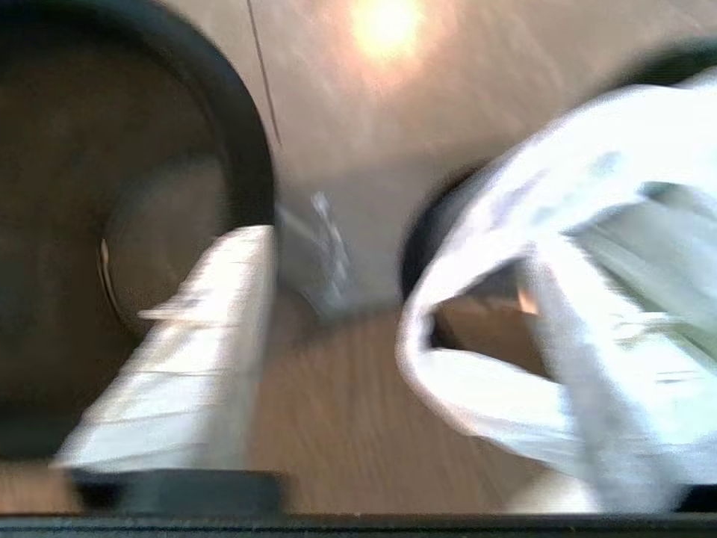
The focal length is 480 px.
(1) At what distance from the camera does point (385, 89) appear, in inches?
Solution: 21.1
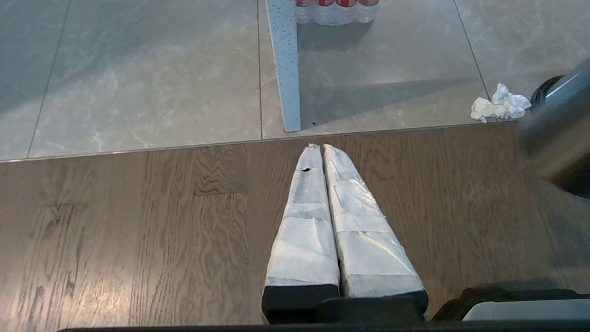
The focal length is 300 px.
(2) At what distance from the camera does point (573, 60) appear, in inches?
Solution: 33.0
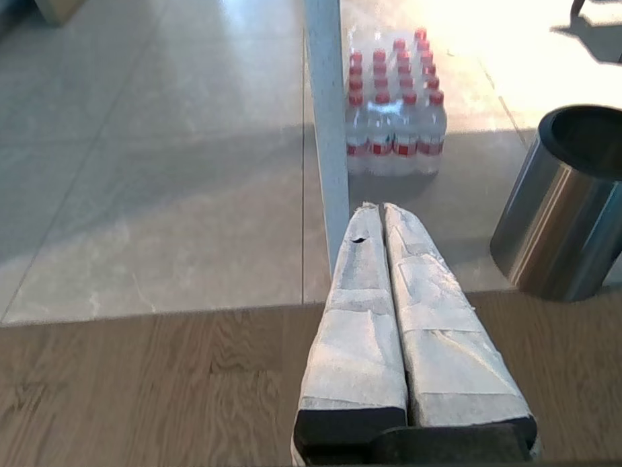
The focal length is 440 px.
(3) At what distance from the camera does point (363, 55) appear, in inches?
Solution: 45.2
